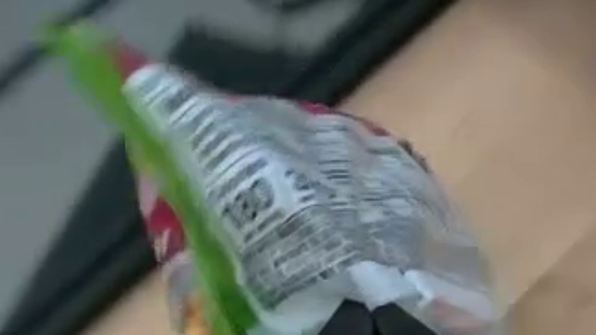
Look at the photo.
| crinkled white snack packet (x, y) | (302, 199) |
